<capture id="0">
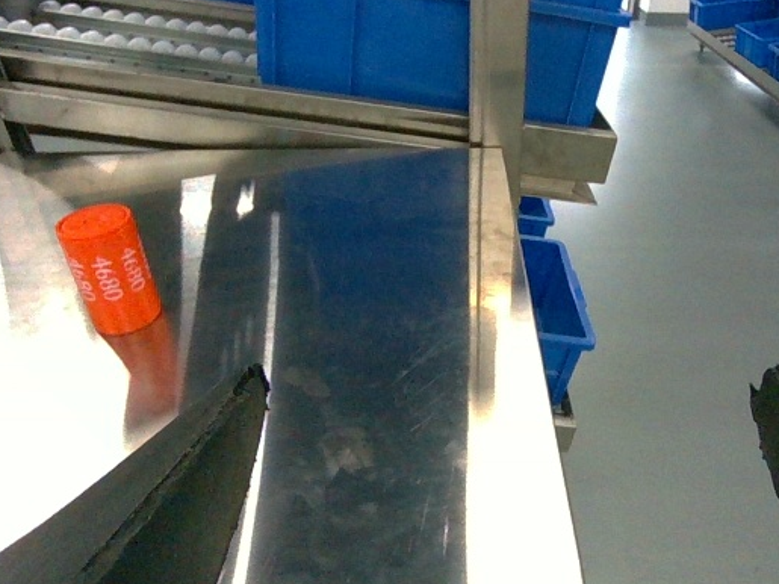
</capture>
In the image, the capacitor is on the left.
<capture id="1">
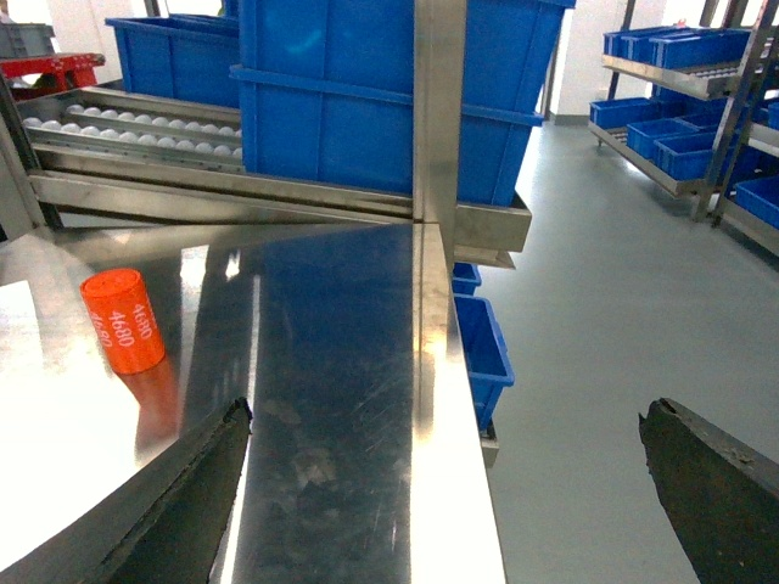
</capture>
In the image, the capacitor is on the left.
